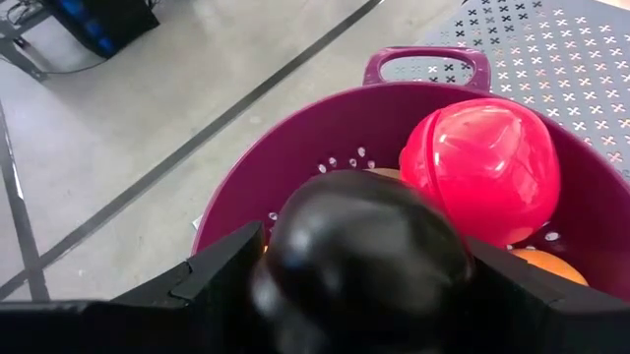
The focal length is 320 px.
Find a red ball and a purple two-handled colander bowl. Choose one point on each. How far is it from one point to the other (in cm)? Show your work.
Red ball: pixel (483, 168), depth: about 9.7 cm
Purple two-handled colander bowl: pixel (294, 156), depth: about 15.1 cm
Offset in the image plane: about 6.2 cm
Depth offset = 15.1 - 9.7 = 5.4 cm
Total distance = sqrt(offset in the image plane^2 + depth offset^2) = sqrt(6.2^2 + 5.4^2) = 8.2 cm
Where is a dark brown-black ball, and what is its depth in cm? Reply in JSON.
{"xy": [364, 265], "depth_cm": 6.2}
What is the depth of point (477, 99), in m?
0.111
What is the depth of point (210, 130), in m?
1.669
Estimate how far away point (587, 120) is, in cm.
18.4
